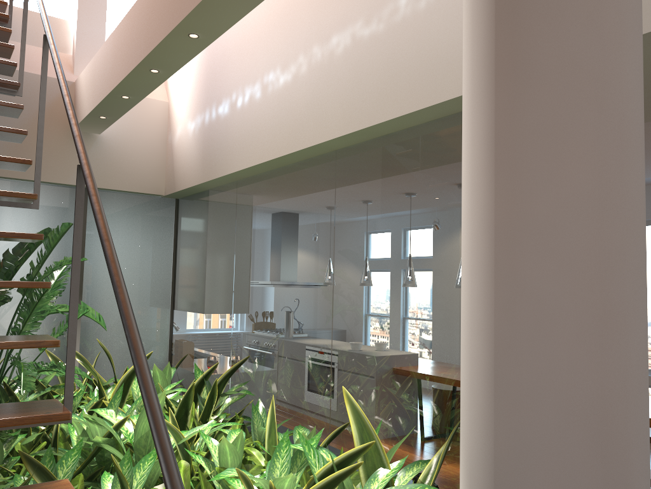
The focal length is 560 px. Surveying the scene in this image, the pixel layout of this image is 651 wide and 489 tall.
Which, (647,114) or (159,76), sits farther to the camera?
(159,76)

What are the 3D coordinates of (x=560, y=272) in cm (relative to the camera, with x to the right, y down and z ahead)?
(38, 5, 92)

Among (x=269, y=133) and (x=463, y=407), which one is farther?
(x=269, y=133)

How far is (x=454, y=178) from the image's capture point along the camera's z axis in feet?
7.75

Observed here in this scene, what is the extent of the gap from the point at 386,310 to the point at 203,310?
2.15m

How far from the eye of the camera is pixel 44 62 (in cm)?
227

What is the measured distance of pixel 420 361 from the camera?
2458 mm

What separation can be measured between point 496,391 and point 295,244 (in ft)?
8.04

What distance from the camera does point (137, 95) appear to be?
360 centimetres

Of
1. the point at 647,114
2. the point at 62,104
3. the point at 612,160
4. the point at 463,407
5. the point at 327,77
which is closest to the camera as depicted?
the point at 612,160

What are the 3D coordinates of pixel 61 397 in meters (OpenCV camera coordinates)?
(-1.73, 1.00, 3.69)

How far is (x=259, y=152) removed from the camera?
3.49 meters

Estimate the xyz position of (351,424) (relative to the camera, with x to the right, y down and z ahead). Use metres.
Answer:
(0.09, 0.64, 2.00)

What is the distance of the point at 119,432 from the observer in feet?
8.57

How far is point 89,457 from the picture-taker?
8.18 feet

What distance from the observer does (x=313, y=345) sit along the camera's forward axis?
10.3ft

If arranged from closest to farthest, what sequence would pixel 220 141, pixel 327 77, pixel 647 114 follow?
pixel 647 114 < pixel 327 77 < pixel 220 141

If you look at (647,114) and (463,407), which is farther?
(647,114)

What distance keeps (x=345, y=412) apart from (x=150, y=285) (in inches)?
102

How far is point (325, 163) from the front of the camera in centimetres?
316

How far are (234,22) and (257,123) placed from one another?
3.31 ft

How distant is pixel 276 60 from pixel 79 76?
188 centimetres

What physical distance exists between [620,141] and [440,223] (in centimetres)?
147
